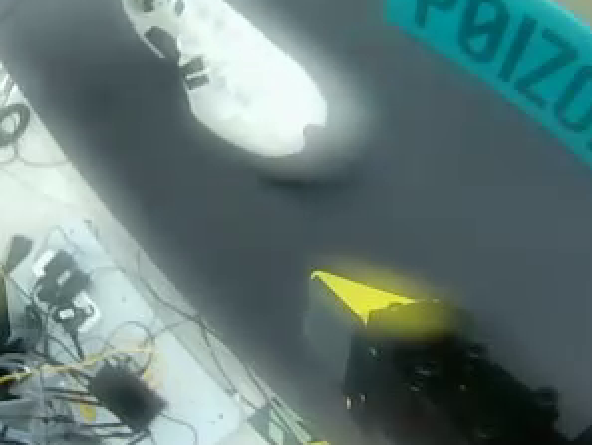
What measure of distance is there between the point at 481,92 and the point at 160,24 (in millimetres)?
369

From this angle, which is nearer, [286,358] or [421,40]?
[286,358]

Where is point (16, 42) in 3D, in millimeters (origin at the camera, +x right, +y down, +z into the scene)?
(-454, -289, 534)

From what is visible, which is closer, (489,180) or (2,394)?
(489,180)

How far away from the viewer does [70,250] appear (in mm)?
1123

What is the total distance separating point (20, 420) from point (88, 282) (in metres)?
0.450

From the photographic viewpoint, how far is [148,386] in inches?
39.87

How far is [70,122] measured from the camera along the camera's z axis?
1.582 feet

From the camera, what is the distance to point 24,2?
0.559m

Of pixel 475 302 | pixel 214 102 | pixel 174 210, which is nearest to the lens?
pixel 214 102

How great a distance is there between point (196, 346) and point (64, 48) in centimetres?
81.7

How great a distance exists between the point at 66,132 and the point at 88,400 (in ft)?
2.723

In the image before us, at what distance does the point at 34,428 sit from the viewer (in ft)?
2.713

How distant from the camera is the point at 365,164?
43.9cm

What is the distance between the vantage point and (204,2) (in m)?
0.345

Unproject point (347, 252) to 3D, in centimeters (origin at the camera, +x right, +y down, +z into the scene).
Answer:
(5.2, 3.1, 41.9)

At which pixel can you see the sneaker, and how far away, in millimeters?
[236,62], 352 millimeters

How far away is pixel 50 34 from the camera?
52.9cm
